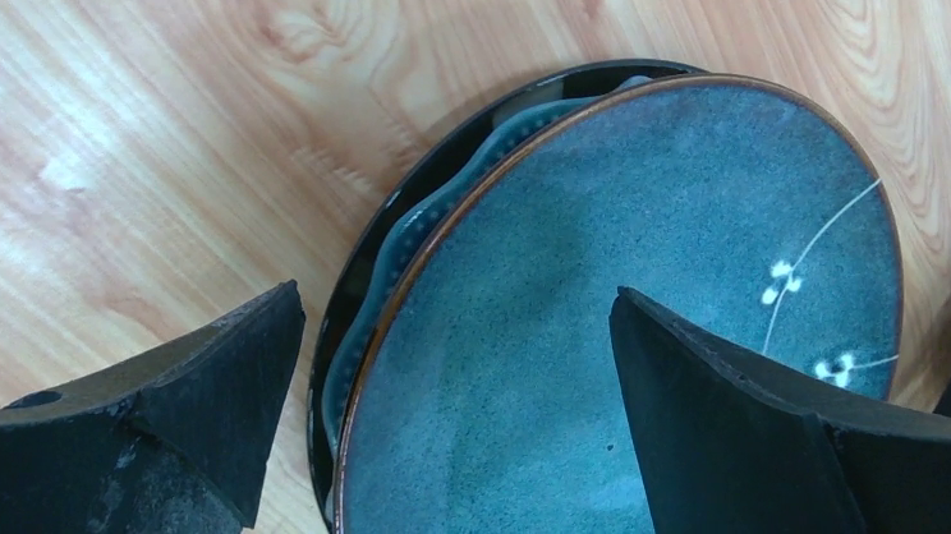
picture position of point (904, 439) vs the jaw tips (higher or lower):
Lower
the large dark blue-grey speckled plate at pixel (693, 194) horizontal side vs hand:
Right
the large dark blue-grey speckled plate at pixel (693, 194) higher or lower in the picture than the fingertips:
Higher
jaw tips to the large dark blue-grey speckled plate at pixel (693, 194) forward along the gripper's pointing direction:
3 centimetres
